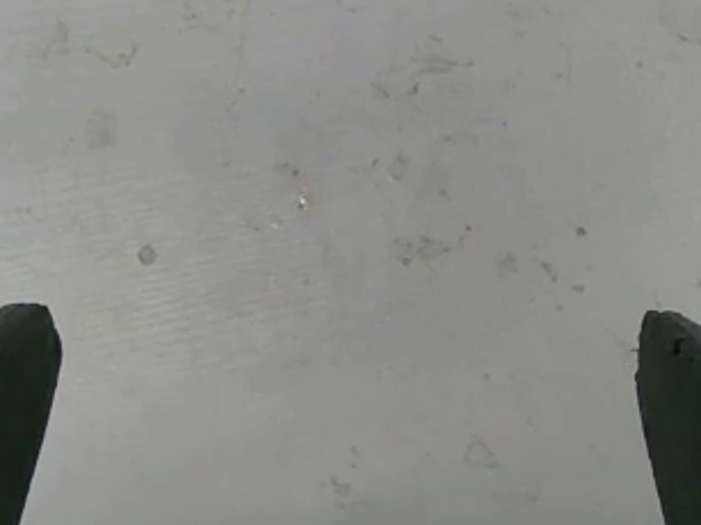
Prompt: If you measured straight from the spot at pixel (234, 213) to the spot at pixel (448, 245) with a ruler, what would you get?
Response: 8.2 cm

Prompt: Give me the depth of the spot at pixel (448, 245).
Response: 37.9 cm

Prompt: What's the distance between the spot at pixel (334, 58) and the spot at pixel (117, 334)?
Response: 13.3 cm

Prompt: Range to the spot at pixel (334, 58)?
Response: 38.3 cm

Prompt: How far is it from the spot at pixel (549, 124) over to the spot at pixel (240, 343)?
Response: 14.9 cm

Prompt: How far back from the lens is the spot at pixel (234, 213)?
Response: 37.0 cm

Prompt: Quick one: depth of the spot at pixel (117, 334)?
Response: 35.8 cm

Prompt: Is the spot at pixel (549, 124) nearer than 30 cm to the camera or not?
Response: nope

